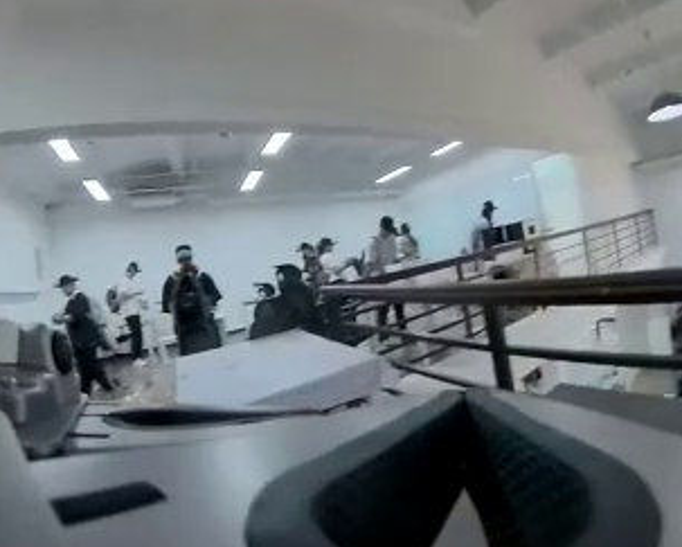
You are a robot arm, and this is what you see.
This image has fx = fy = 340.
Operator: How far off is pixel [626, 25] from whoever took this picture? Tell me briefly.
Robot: The camera is separated from pixel [626, 25] by 7.9 ft.
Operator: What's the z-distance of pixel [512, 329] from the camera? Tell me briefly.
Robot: In camera coordinates, pixel [512, 329] has a depth of 10.4 ft.
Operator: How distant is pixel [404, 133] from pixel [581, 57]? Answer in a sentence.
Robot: The real-world distance between pixel [581, 57] and pixel [404, 133] is approximately 11.0 ft.
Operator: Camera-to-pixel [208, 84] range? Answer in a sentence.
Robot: The distance between the camera and pixel [208, 84] comes out to 6.5 ft.
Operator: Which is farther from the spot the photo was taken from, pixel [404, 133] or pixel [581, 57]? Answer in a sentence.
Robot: Between pixel [404, 133] and pixel [581, 57], the greater distance from the camera belongs to pixel [581, 57].
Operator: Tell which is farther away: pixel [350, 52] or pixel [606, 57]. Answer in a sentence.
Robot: From the camera's viewpoint, the farther of pixel [350, 52] and pixel [606, 57] is pixel [606, 57].
